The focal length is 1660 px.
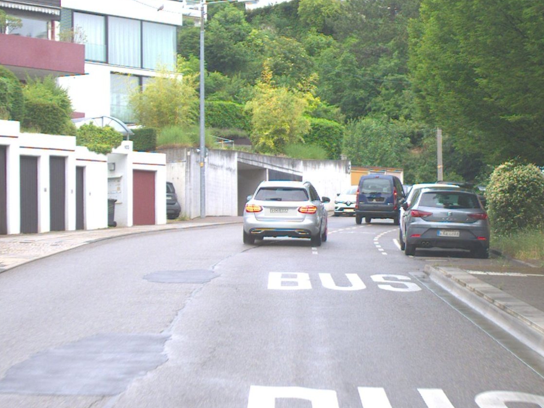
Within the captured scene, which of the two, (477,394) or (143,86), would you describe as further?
(143,86)

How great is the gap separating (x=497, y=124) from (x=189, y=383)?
74.8 feet

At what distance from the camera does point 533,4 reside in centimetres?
2515

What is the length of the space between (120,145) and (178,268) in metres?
27.6

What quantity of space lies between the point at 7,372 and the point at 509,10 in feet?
46.6

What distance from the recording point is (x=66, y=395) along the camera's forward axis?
1178 cm

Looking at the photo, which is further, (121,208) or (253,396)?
(121,208)

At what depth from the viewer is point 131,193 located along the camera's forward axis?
57071mm

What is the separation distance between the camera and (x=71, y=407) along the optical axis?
1114cm

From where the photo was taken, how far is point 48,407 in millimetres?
11174

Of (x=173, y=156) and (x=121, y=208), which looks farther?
(x=173, y=156)

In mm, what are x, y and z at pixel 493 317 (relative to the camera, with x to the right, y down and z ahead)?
(2519, 1273, 18891)

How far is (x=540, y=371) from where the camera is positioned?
44.9ft

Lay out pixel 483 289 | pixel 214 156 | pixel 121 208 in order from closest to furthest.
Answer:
pixel 483 289 < pixel 121 208 < pixel 214 156

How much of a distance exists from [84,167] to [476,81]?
726 inches

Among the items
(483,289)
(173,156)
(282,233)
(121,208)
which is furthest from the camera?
(173,156)

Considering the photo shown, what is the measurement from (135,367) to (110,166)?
40.4m

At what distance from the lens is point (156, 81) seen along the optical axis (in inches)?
2796

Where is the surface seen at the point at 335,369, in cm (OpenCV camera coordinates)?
(52, 135, 1359)

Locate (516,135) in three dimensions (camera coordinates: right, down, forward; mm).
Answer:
(5338, -1482, 36367)

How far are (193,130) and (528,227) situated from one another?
30696 millimetres

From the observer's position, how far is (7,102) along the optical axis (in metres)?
46.3

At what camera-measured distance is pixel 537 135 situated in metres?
34.7
